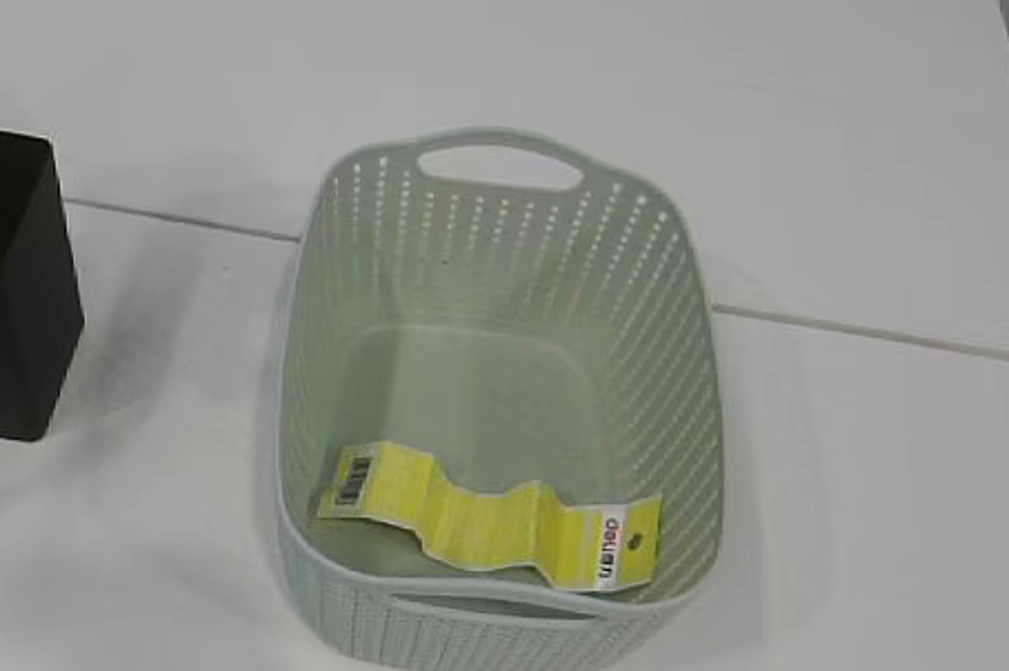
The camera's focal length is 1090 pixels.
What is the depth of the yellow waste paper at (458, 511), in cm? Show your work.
Real span ≈ 12.9 cm
Edge pixels: (332, 486), (654, 551)
Apparent span = √((654 − 332)² + (551 − 486)²) = 328 px
Depth = focal length × real span ÷ apparent span = 1090 × 12.9 ÷ 328 = 42.9 cm
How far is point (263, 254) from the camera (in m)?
0.536
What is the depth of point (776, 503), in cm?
47.3
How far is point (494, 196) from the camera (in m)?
0.465
